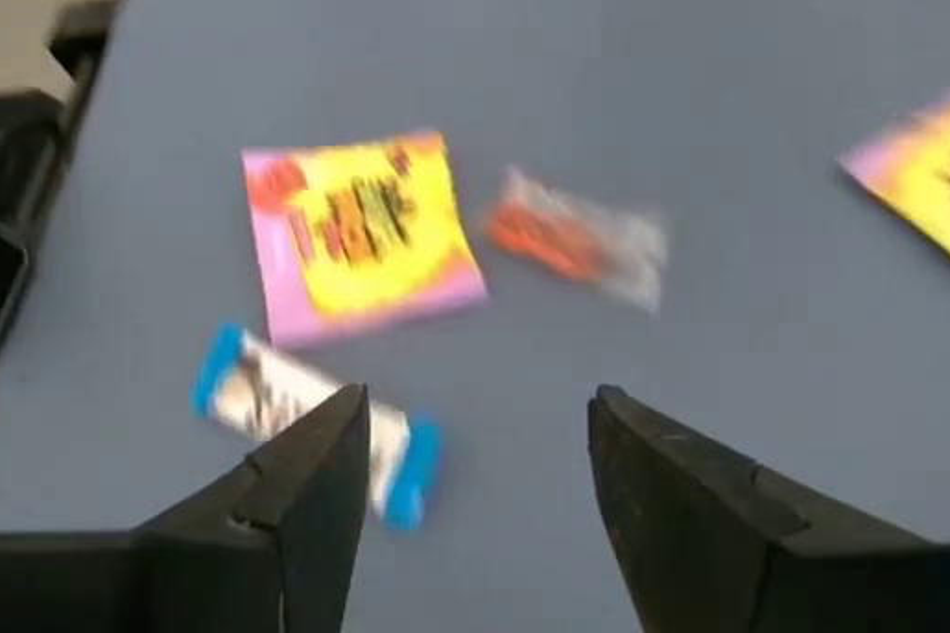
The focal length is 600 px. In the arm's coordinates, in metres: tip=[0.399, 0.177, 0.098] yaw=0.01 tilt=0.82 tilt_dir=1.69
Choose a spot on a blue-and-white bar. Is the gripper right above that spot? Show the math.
Blue-and-white bar: pixel (270, 390)
Going straight down, the gripper lands at: (493, 489)
Gap right in the image ~ -0.074 m
Gap up in the image ~ 0.031 m
Image right, in the arm's axes = (cos(yaw), sin(yaw)) = (cos(0.01), sin(0.01)) = (1.000, 0.010)
Image up, in the arm's axes = (-sin(yaw), cos(yaw)) = (-0.010, 1.000)
Move = gap right * image right + gap up * image up = -0.074 * (1.000, 0.010) + 0.031 * (-0.010, 1.000) = (-0.074, 0.030) m
Goal = tip + move = (0.399, 0.177) + (-0.074, 0.030) = (0.325, 0.207) m
Distance to move = sqrt((-0.074)**2 + 0.030**2) = 0.080 m
Lined up (within 0.02 m)? 0.080 >= 0.02, so no
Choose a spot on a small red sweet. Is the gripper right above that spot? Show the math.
Small red sweet: pixel (576, 240)
Going straight down, the gripper lands at: (493, 489)
Gap right in the image ~ 0.035 m
Gap up in the image ~ 0.092 m
Image right, in the arm's axes = (cos(yaw), sin(yaw)) = (cos(0.01), sin(0.01)) = (1.000, 0.010)
Image up, in the arm's axes = (-sin(yaw), cos(yaw)) = (-0.010, 1.000)
Move = gap right * image right + gap up * image up = 0.035 * (1.000, 0.010) + 0.092 * (-0.010, 1.000) = (0.034, 0.092) m
Goal = tip + move = (0.399, 0.177) + (0.034, 0.092) = (0.433, 0.269) m
Distance to move = sqrt(0.034**2 + 0.092**2) = 0.098 m
Lined up (within 0.02 m)? 0.098 >= 0.02, so no
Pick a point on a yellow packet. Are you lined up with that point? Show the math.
Yellow packet: pixel (364, 231)
Going straight down, the gripper lands at: (493, 489)
Gap right in the image ~ -0.045 m
Gap up in the image ~ 0.093 m
Image right, in the arm's axes = (cos(yaw), sin(yaw)) = (cos(0.01), sin(0.01)) = (1.000, 0.010)
Image up, in the arm's axes = (-sin(yaw), cos(yaw)) = (-0.010, 1.000)
Move = gap right * image right + gap up * image up = -0.045 * (1.000, 0.010) + 0.093 * (-0.010, 1.000) = (-0.046, 0.093) m
Goal = tip + move = (0.399, 0.177) + (-0.046, 0.093) = (0.353, 0.270) m
Distance to move = sqrt((-0.046)**2 + 0.093**2) = 0.104 m
Lined up (within 0.02 m)? 0.104 >= 0.02, so no
